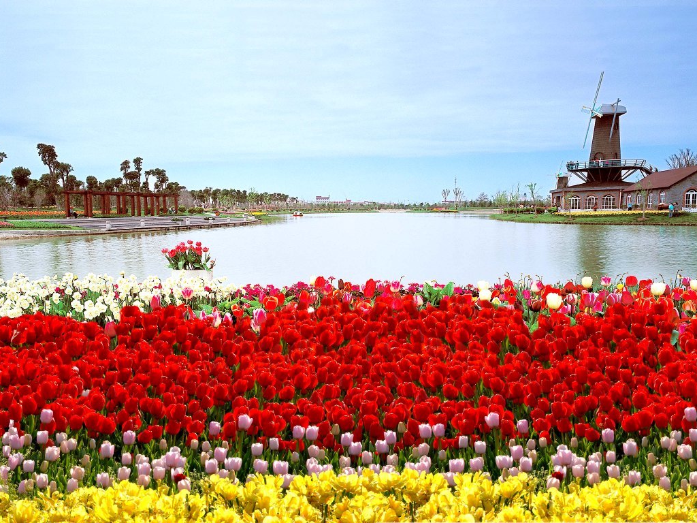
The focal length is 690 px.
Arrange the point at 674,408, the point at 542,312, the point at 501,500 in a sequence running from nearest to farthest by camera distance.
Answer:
the point at 501,500 < the point at 674,408 < the point at 542,312

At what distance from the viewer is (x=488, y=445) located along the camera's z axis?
10.8ft

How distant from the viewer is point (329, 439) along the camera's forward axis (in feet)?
9.68

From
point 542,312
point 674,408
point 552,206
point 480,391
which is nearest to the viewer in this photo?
point 674,408

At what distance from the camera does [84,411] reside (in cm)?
290

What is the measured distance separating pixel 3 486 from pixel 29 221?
126 ft

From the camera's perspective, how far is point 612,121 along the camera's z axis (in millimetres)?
62669

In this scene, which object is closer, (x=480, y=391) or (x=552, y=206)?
(x=480, y=391)

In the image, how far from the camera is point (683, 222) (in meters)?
41.1

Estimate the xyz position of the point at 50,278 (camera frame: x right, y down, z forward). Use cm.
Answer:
(-336, 19, 745)

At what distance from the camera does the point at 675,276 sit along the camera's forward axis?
1350cm

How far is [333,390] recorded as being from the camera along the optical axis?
3.34 metres

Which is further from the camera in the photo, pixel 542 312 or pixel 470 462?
pixel 542 312

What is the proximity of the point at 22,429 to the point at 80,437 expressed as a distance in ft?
1.37

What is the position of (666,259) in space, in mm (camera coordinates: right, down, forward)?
(7783, -40, 17624)

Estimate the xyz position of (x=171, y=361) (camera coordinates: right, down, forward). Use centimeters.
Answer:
(-96, 55, 366)

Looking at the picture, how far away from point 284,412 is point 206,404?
0.47 m

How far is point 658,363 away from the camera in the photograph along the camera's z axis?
4320 mm

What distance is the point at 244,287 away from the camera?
7575 mm

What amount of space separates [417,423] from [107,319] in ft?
11.2

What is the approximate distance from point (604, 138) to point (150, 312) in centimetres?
6359

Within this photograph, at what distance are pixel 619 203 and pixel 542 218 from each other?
38.7ft

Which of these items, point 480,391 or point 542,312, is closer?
point 480,391
